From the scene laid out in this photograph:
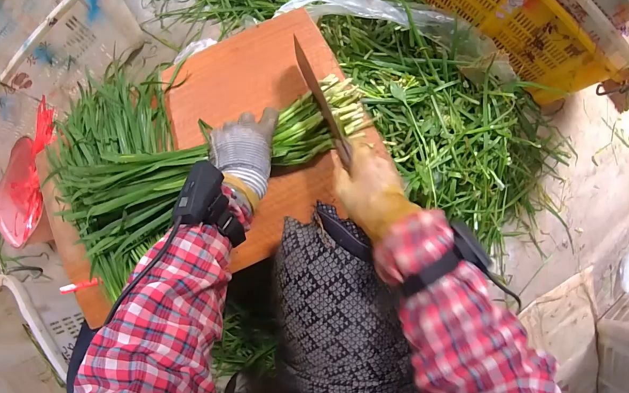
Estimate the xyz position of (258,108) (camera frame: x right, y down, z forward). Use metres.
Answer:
(-0.087, -0.133, 0.482)

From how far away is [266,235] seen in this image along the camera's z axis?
0.47 m

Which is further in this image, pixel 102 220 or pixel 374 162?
pixel 102 220

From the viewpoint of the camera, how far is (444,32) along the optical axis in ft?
1.98

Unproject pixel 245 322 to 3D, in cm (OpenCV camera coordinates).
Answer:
(-14.9, 27.7, 66.9)

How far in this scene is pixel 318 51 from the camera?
0.49 meters

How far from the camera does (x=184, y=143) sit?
477mm

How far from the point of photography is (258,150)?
15.97 inches

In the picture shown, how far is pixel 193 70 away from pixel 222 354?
0.64m

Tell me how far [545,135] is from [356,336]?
85.8 cm

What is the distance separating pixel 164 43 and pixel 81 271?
2.150 feet

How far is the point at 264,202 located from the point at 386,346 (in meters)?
0.27

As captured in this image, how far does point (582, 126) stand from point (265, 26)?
3.398 ft

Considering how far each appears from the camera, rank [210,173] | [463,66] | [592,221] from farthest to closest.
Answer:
1. [592,221]
2. [463,66]
3. [210,173]

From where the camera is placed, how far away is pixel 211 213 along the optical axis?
32.0 centimetres

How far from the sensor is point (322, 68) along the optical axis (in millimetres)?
495

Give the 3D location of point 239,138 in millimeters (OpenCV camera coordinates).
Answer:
(-96, -71, 402)

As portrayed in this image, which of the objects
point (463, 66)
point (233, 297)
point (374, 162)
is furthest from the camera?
point (233, 297)

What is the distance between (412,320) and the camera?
0.29 meters

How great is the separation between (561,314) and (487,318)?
0.83m

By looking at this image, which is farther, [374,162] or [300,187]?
[300,187]

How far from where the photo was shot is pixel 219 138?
408 millimetres
